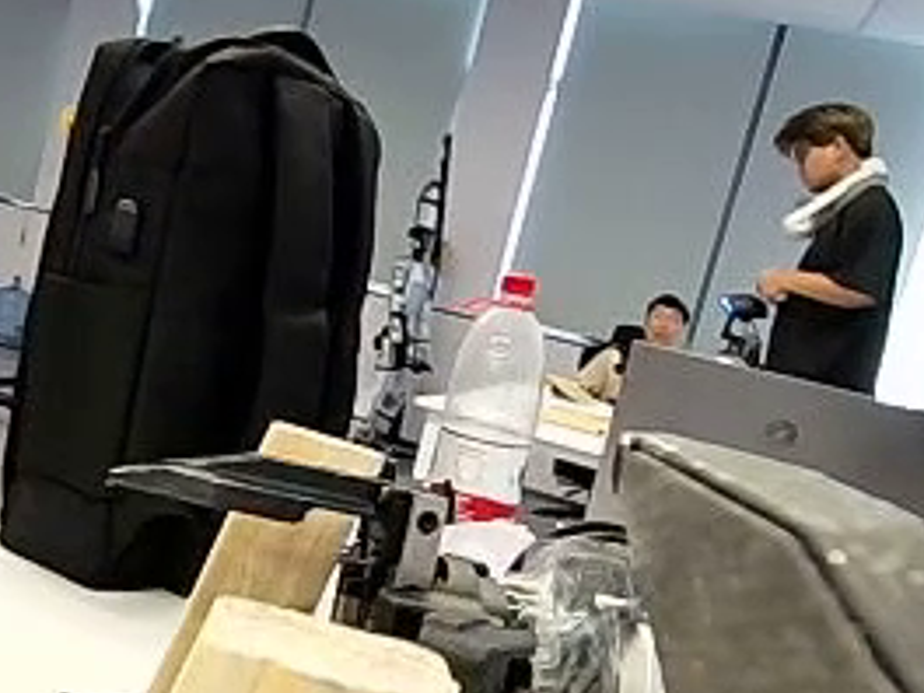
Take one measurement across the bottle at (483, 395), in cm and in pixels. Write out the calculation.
True span ≈ 8.2 cm
Opposite edges: (448, 388), (541, 407)
Span in the image = sqrt((541 - 448)^2 + (407 - 388)^2) = 95 px
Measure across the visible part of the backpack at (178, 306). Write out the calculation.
True span ≈ 25.0 cm
Opposite edges: (36, 283), (358, 336)
Span in the image = sqrt((358 - 36)^2 + (336 - 283)^2) = 326 px
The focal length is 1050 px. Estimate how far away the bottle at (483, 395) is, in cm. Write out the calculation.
Depth = focal length * true span / span in the image = 1050 * 8.2 / 95 = 90.6 cm
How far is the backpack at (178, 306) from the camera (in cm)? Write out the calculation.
Depth = focal length * true span / span in the image = 1050 * 25.0 / 326 = 80.5 cm
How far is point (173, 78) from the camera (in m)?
0.769
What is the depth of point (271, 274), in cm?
78.4
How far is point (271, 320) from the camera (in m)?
0.792
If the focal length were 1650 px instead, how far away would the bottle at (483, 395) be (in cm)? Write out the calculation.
Depth = focal length * true span / span in the image = 1650 * 8.2 / 95 = 142.4 cm
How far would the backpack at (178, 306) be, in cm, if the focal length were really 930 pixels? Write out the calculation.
Depth = focal length * true span / span in the image = 930 * 25.0 / 326 = 71.3 cm
